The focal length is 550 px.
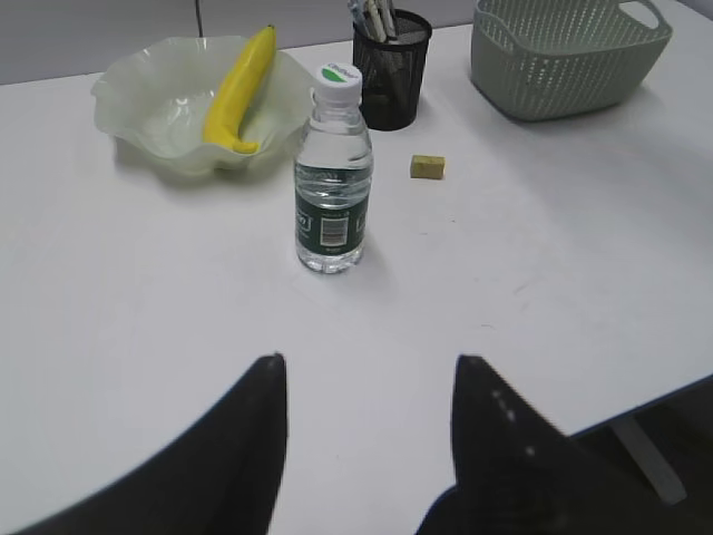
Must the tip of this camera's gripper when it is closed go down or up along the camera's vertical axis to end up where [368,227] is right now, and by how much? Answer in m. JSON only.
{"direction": "up", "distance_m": 0.053}

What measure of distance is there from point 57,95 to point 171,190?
0.703 feet

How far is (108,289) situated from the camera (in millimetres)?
436

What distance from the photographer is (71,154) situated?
21.45 inches

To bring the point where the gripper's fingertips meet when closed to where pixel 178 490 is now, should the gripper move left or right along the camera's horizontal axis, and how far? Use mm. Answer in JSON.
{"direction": "left", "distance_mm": 25}

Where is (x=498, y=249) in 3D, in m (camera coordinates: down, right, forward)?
(0.002, 0.128, 0.494)

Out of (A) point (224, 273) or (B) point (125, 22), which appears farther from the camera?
(B) point (125, 22)

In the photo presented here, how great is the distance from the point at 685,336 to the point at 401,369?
0.767ft

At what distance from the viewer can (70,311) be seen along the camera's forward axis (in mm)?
420

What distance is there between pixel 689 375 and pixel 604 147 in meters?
0.282

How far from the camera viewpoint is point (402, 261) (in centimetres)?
47.6

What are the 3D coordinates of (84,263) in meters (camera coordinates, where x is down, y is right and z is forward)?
(0.014, -0.223, 0.452)

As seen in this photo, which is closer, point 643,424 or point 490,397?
point 490,397

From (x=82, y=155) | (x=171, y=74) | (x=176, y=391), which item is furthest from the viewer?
(x=171, y=74)

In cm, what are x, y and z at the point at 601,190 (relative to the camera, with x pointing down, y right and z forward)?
(-5.7, 24.7, 55.8)

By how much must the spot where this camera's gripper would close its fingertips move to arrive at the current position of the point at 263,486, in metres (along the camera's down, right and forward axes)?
(0.007, -0.019, -0.022)

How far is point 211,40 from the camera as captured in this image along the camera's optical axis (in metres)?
0.612

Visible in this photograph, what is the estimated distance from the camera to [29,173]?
0.522 m

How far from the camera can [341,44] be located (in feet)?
2.408

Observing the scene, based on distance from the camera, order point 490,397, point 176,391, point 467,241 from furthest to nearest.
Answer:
point 467,241 → point 176,391 → point 490,397

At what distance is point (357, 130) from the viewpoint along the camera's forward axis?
0.376 metres

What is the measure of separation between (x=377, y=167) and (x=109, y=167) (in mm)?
262

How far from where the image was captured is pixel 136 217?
1.612 feet

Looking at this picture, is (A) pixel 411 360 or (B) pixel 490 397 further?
(A) pixel 411 360

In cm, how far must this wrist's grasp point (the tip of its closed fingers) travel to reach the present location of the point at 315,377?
28.3

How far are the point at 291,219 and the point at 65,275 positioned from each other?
19.0 centimetres

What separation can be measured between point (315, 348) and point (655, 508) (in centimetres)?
35.4
